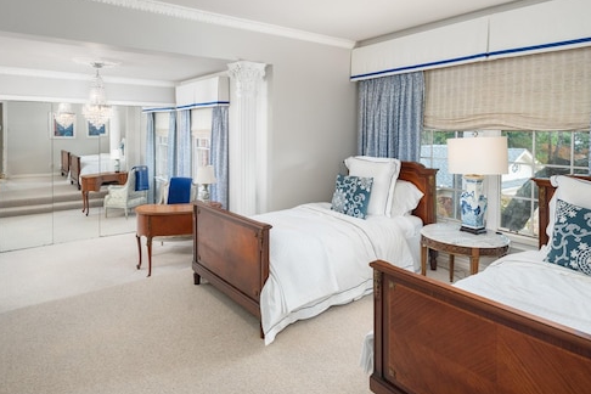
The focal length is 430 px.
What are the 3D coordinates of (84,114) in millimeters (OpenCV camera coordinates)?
(-2969, -1155, 5990)

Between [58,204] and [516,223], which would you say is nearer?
[516,223]

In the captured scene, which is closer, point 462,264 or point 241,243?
point 241,243

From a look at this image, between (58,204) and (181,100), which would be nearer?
(58,204)

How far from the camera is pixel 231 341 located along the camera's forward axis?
2980mm

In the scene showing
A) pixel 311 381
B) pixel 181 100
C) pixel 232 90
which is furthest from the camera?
pixel 181 100

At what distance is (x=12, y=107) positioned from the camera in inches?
218

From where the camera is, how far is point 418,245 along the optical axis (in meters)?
4.15

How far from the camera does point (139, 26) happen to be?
3738 mm

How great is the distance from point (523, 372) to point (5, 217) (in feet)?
19.2

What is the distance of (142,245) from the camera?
5.53m

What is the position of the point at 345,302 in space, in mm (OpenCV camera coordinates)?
(409, 858, 3564)

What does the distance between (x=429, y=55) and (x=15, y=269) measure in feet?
15.9

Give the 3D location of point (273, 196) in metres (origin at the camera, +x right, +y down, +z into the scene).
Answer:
(-0.25, -0.01, 4.74)

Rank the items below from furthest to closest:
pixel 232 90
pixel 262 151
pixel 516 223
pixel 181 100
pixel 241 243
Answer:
pixel 181 100 > pixel 232 90 > pixel 262 151 > pixel 516 223 > pixel 241 243

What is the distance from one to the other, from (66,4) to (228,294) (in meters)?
2.64

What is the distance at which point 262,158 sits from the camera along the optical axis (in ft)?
15.6

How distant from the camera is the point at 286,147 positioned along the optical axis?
4.77 meters

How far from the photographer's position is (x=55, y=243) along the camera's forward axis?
5.70m

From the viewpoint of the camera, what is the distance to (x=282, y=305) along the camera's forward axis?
305 cm

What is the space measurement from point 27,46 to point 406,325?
489 cm

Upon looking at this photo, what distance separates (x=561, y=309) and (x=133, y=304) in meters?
3.03

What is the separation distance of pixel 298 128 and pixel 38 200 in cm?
363
